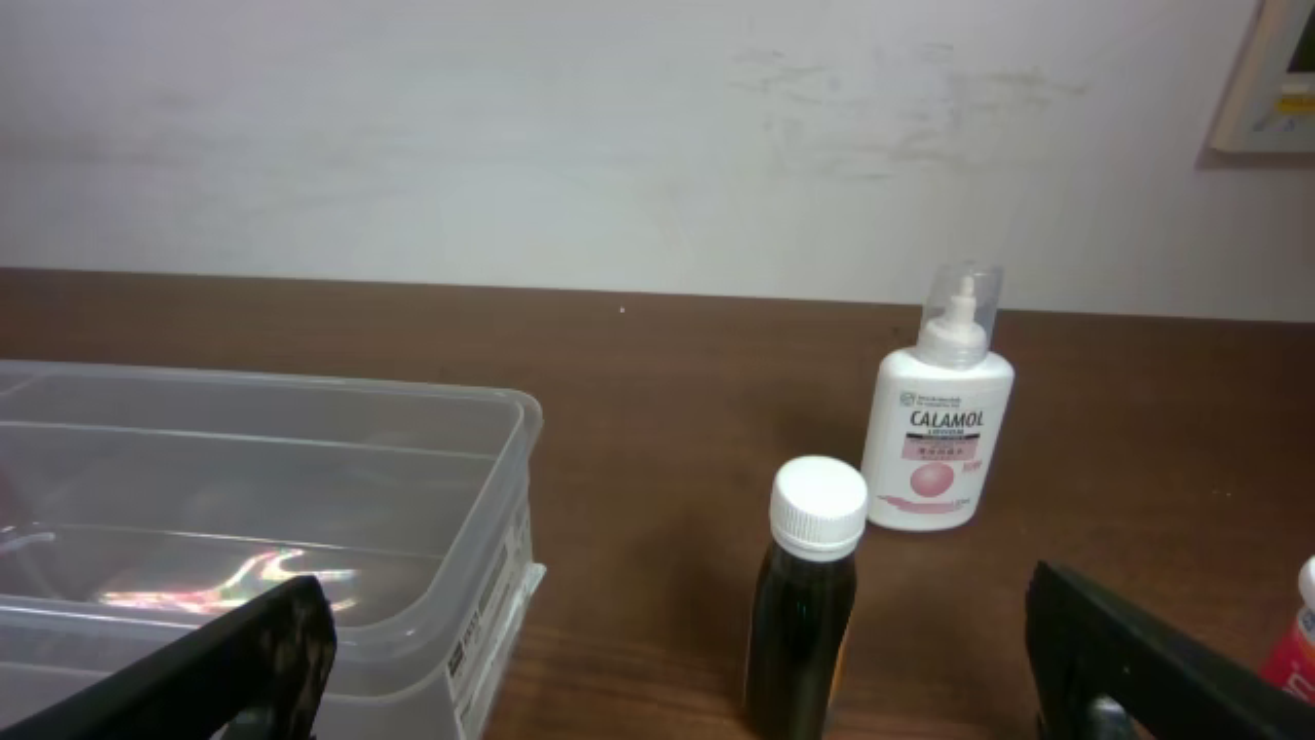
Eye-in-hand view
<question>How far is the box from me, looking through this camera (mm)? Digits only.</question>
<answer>336</answer>
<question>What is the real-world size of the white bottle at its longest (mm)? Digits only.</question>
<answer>136</answer>
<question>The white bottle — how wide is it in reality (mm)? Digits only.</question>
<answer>61</answer>
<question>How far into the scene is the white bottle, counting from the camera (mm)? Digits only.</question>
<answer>302</answer>
